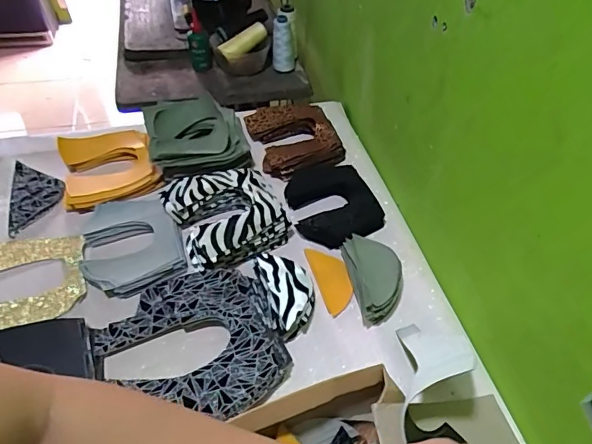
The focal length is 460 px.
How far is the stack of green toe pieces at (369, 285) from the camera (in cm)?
61.9
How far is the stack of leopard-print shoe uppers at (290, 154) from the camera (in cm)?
81.2
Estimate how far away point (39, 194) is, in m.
0.691
